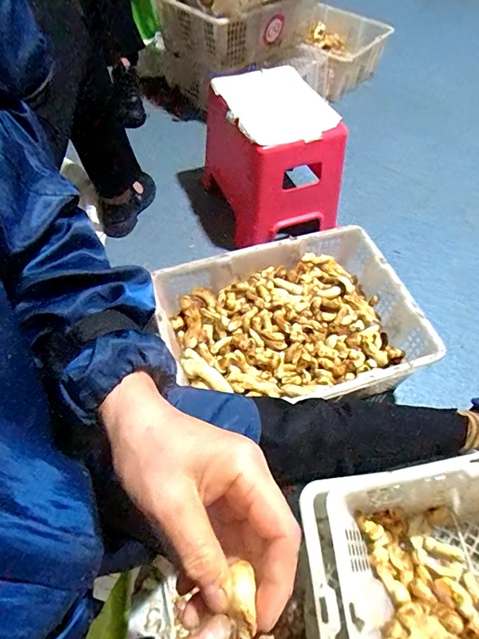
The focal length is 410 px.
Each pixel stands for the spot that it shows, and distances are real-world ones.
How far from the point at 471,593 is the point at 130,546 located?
16.28 inches

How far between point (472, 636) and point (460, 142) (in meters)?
1.294

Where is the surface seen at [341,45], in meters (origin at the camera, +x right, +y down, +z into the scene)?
(0.346, -0.930, 1.404)

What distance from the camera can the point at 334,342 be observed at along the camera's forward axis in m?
0.838

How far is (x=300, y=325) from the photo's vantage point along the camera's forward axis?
841 millimetres

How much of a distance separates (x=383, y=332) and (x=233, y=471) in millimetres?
724

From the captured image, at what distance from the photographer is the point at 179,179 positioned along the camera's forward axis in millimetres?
1195

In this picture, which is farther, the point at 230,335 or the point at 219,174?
the point at 219,174

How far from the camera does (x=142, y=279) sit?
306 mm

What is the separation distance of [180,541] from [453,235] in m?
1.174

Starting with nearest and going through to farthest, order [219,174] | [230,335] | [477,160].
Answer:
[230,335] → [219,174] → [477,160]

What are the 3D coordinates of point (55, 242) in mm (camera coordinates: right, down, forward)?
(-136, -57, 305)

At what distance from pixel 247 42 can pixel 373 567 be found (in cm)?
124.4

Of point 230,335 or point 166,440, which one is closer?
point 166,440

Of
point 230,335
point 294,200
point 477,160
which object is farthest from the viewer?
point 477,160

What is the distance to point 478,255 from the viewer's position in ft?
3.580

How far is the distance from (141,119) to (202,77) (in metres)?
0.238

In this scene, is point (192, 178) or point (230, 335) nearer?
point (230, 335)

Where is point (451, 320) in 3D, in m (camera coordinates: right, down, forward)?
(0.496, 0.002, 0.967)

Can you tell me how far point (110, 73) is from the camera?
1270 millimetres

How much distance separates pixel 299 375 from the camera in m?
0.808

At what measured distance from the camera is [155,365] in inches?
10.64

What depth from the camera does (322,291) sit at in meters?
0.879
